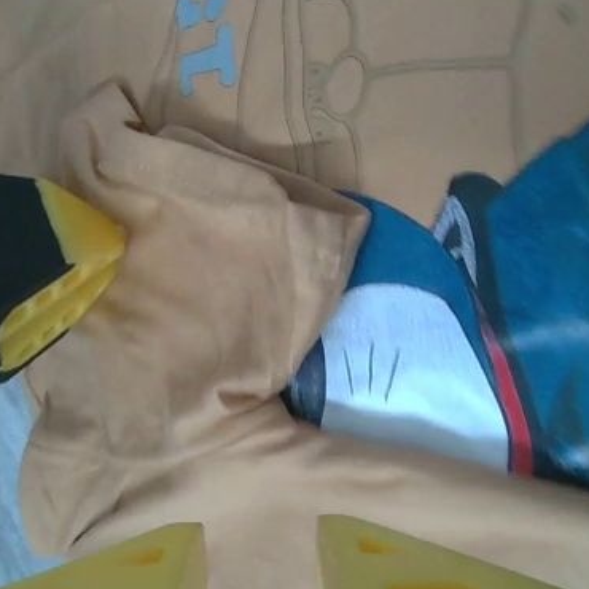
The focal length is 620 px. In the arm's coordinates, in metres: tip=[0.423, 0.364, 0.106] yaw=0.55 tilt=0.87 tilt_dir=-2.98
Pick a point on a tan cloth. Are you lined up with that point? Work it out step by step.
Tan cloth: at (220, 328)
Spot straight below the gripper: (513, 422)
Gap right in the image ≈ -0.101 m
Gap up in the image ≈ 0.011 m
Image right, in the arm's axes = (cos(yaw), sin(yaw)) = (cos(0.55), sin(0.55)) = (0.853, 0.523)
Image up, in the arm's axes = (-sin(yaw), cos(yaw)) = (-0.523, 0.853)
Move = gap right · image right + gap up · image up = -0.101 · (0.853, 0.523) + 0.011 · (-0.523, 0.853) = (-0.092, -0.043) m
Goal = tip + move = (0.423, 0.364) + (-0.092, -0.043) = (0.331, 0.321) m
Distance to move = √((-0.092)² + (-0.043)²) = 0.102 m
Lined up (within 0.02 m)? 0.102 ≥ 0.02, so no
